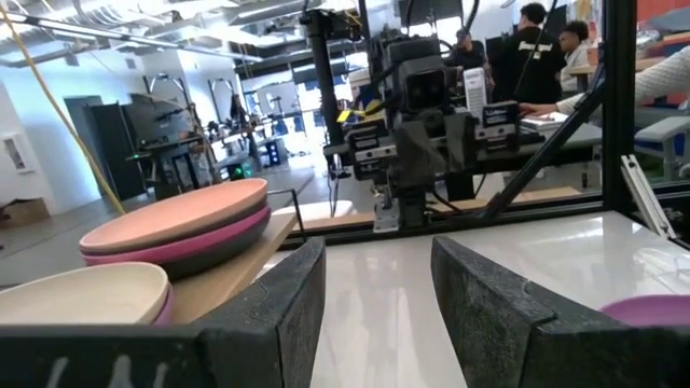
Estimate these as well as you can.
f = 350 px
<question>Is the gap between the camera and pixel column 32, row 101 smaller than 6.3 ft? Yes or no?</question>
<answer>No</answer>
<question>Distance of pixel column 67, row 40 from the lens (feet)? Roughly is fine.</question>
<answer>~15 ft</answer>
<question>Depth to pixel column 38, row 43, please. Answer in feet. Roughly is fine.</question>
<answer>~14 ft</answer>
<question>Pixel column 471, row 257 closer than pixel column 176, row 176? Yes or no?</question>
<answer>Yes</answer>
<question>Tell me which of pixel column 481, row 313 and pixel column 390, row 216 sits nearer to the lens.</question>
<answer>Pixel column 481, row 313</answer>
